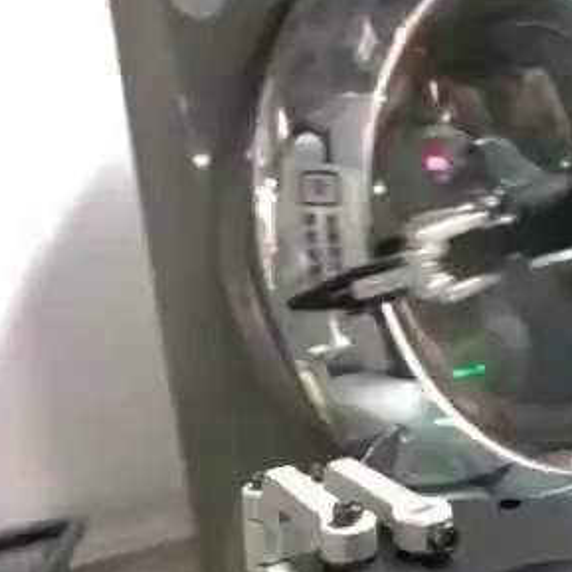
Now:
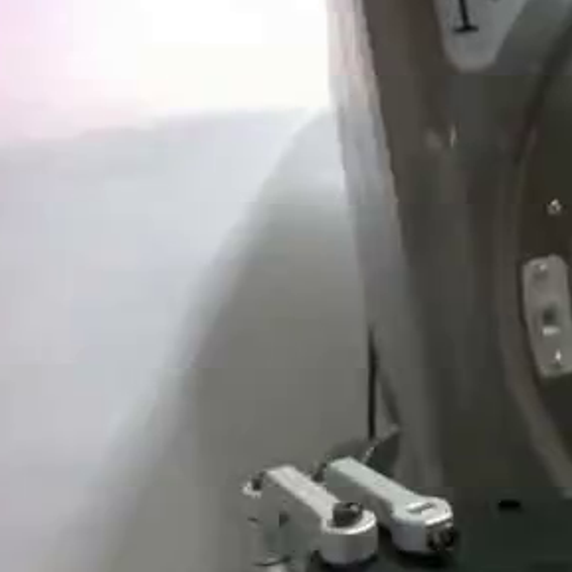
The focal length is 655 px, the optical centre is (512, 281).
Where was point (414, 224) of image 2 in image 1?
[144, 159]
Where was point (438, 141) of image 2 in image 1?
[164, 82]
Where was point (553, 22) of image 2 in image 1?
out of view
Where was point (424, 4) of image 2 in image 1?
out of view
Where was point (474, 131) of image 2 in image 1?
[198, 75]
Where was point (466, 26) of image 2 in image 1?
out of view
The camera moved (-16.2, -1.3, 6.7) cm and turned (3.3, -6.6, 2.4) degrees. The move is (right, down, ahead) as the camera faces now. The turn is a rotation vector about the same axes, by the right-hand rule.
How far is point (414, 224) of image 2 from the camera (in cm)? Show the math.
In image 1: (144, 159)
Lens distortion: small
Corrected for the turn = (144, 159) rotated by (-3.3, 6.6, -2.4) degrees = (236, 216)
Shift in x = 236 - 414 = -178 px
Pixels from centre = 236 - 512 = -276 px
Depth = (focal length · move right - pixels from centre · move ahead) / shift = (655 · (-16.2) - (-276) · 6.7) / (-178) = (-10611 - (-1849.2)) / (-178) = -8761.8 / (-178) = 49.2 cm
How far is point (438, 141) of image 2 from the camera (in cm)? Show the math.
In image 1: (164, 82)
Lens distortion: small
Corrected for the turn = (164, 82) rotated by (-3.3, 6.6, -2.4) degrees = (253, 144)
Shift in x = 253 - 438 = -185 px
Pixels from centre = 253 - 512 = -259 px
Depth = (focal length · move right - pixels from centre · move ahead) / shift = (655 · (-16.2) - (-259) · 6.7) / (-185) = (-10611 - (-1735.3)) / (-185) = -8875.7 / (-185) = 48.0 cm
